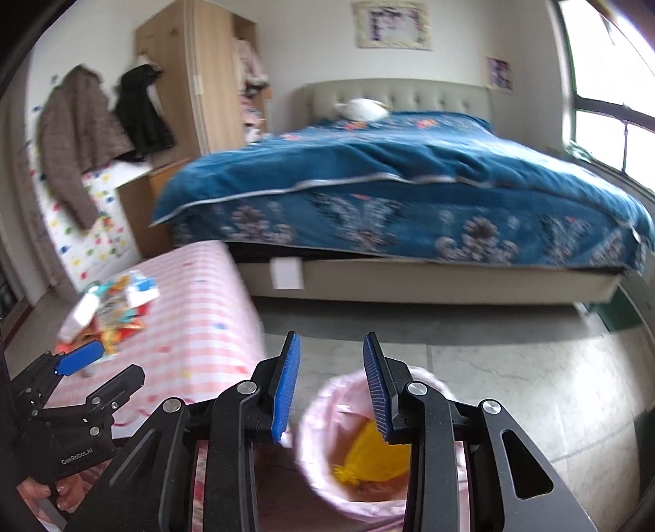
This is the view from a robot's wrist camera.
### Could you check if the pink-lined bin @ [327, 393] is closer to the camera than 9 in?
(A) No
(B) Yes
A

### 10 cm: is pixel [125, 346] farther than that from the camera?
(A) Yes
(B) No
A

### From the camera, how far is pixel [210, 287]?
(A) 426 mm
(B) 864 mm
A

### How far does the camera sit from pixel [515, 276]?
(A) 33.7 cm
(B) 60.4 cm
B

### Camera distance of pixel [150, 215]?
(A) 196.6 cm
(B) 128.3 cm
B

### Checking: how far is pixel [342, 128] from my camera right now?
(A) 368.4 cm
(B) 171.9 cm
B

